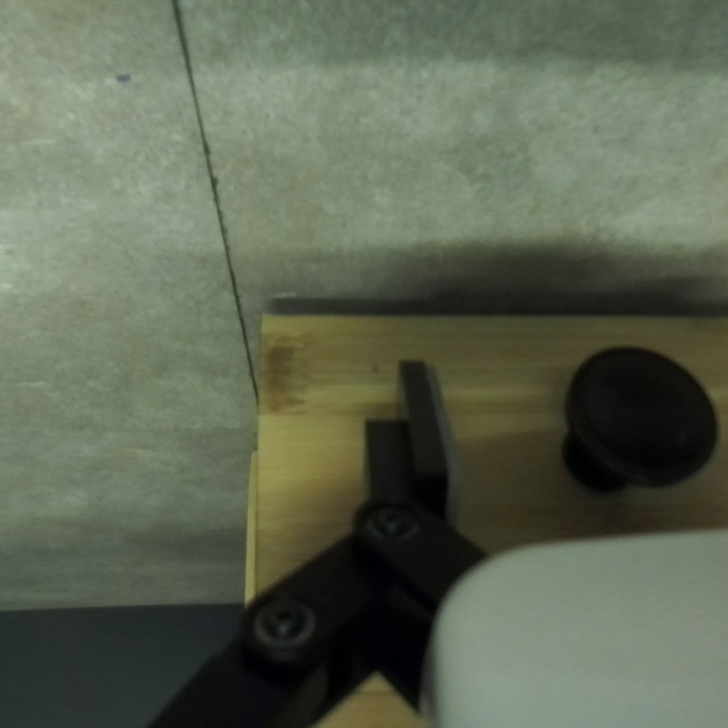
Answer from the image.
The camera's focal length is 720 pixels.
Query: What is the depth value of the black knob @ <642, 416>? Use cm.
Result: 15.5 cm
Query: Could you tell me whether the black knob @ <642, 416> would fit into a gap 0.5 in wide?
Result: No
